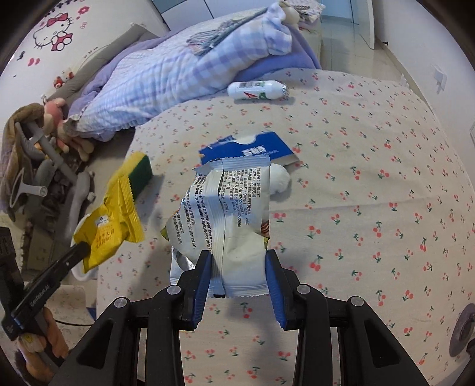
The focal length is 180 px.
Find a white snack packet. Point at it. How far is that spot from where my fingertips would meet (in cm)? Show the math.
Where the fingertips would meet: pixel (240, 259), depth: about 12.9 cm
White snack packet: pixel (221, 216), depth: about 11.5 cm
Forward = object depth - fingertip depth = 11.5 - 12.9 = -1.4 cm
Right of the fingertips: about -1.2 cm
Down from the fingertips: about -3.2 cm
Straight-line distance = sqrt(forward^2 + right^2 + down^2) = sqrt((-1.4)^2 + (-1.2)^2 + (-3.2)^2) = 3.7 cm
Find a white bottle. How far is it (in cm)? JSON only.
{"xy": [259, 89], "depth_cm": 27.2}
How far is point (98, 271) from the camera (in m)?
0.285
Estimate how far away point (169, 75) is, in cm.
38.6
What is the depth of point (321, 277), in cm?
16.8
